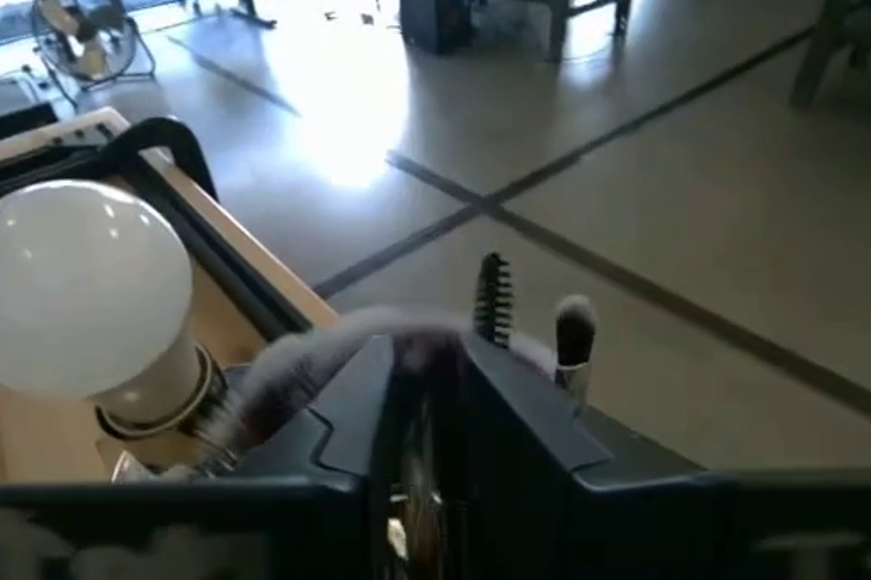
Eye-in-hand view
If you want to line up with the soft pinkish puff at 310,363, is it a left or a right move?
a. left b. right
a
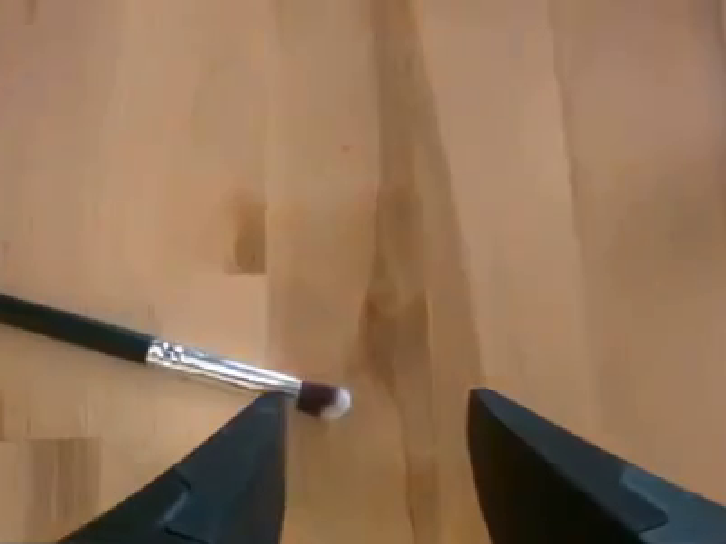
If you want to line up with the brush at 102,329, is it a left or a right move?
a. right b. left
b
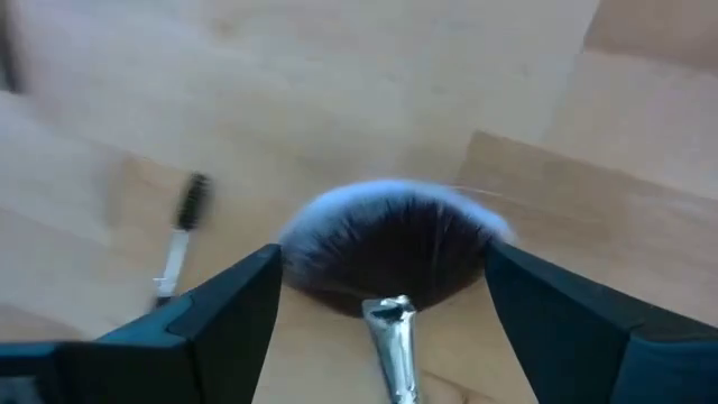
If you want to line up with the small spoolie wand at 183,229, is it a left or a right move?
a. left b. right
a
